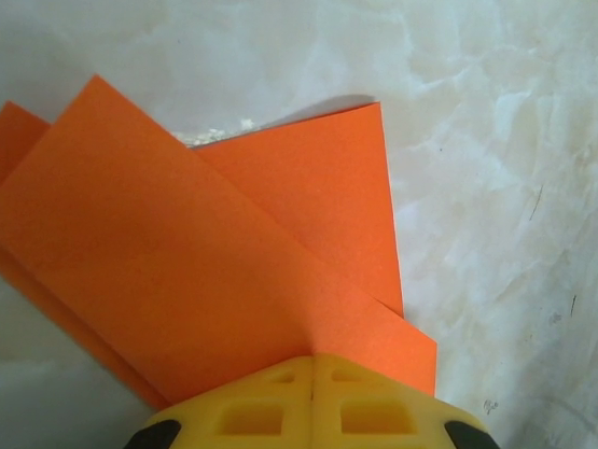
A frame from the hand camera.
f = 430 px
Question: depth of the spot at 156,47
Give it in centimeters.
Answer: 6.2

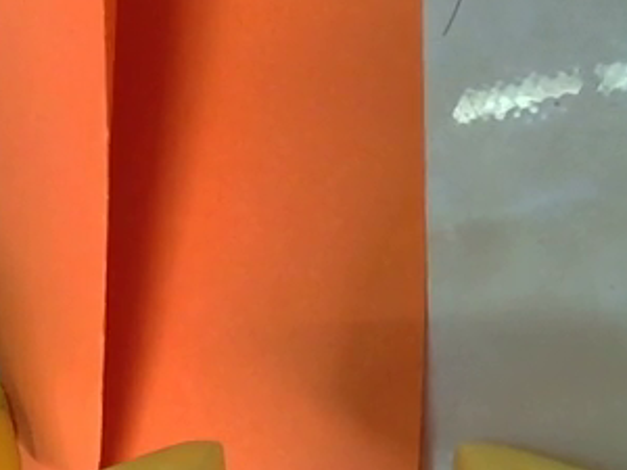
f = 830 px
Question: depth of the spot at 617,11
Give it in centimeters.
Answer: 7.2

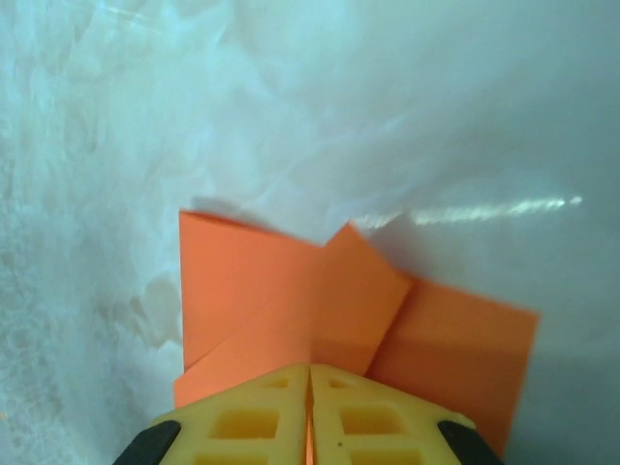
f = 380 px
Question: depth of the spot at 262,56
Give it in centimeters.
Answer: 9.2

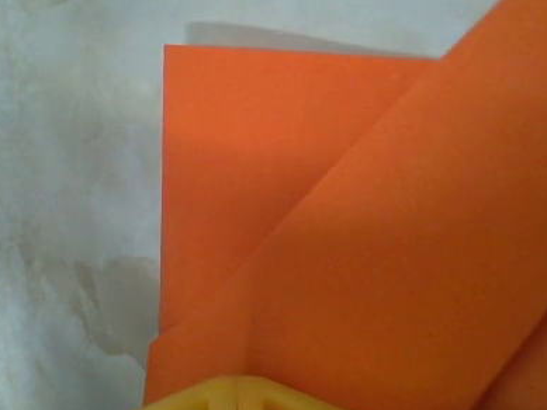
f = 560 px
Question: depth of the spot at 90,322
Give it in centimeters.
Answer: 13.6

